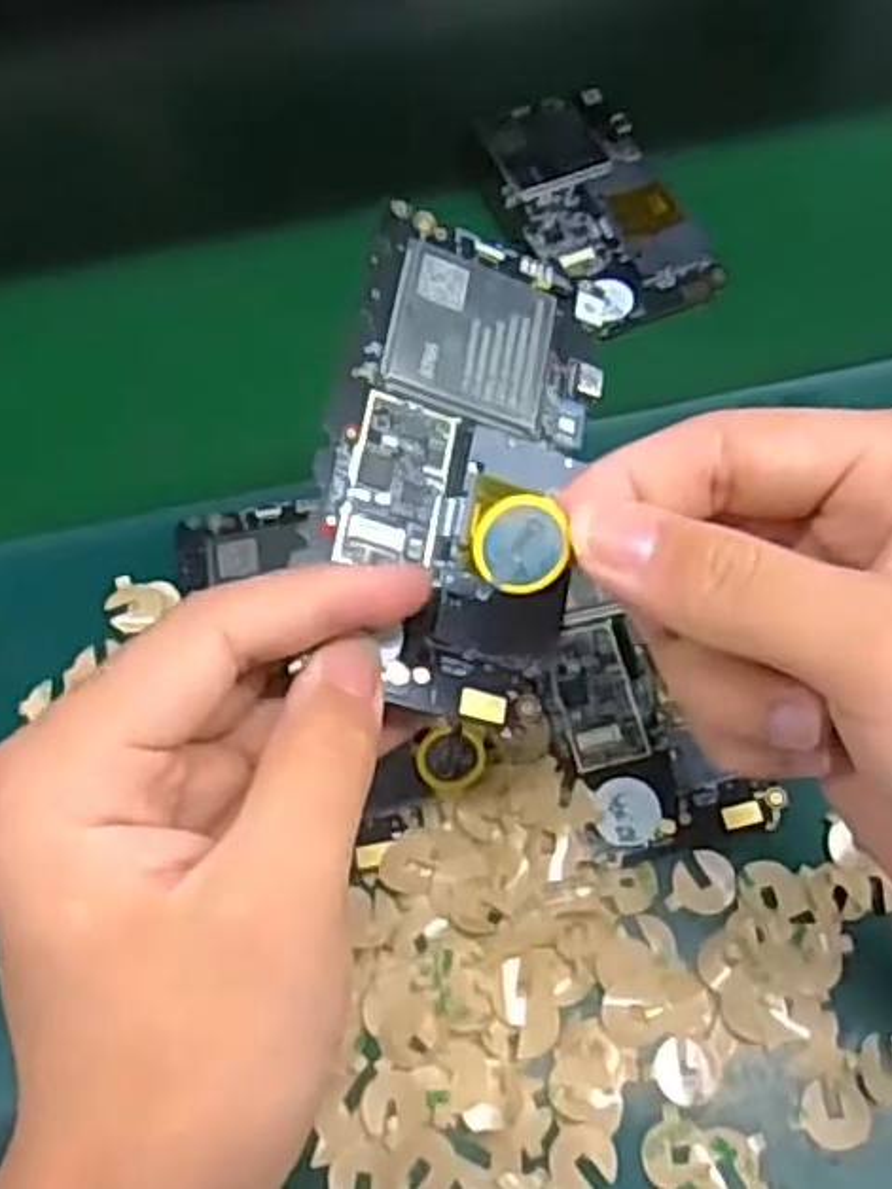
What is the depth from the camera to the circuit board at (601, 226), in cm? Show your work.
Edges: (527, 104), (665, 316)
Actual size across the view ≈ 10.0 cm
Size in pixels = √((665 − 527)² + (316 − 104)²) = 253 px
Focal length ≈ 1140 px
Depth = focal length × actual size ÷ size in pixels = 1140 × 10.0 ÷ 253 = 45.1 cm
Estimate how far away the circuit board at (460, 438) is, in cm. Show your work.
Edges: (489, 241), (417, 713)
Actual size across the view ≈ 11.7 cm
Size in pixels = √((489 − 417)² + (713 − 241)²) = 477 px
Depth = focal length × actual size ÷ size in pixels = 1140 × 11.7 ÷ 477 = 28.0 cm
